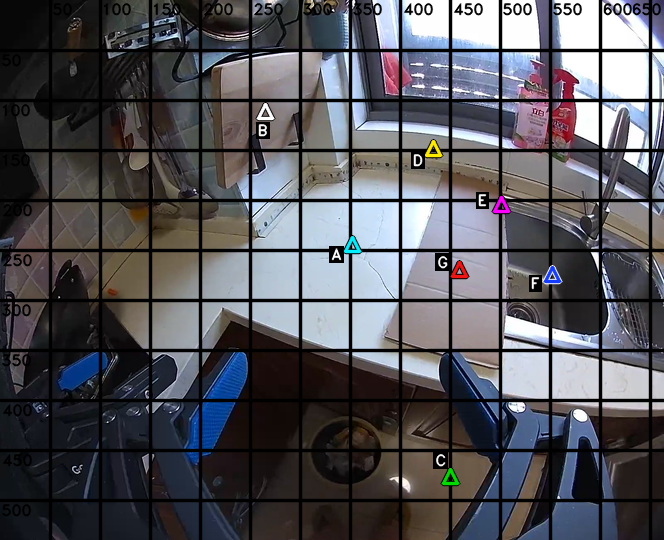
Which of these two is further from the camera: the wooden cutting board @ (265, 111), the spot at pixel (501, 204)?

spot at pixel (501, 204)

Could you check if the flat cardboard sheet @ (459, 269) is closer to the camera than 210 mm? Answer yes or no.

No.

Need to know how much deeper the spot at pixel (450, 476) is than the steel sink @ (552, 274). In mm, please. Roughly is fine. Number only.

209

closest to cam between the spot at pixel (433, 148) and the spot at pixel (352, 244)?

spot at pixel (352, 244)

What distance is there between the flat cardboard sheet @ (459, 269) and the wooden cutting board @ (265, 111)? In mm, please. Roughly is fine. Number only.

468

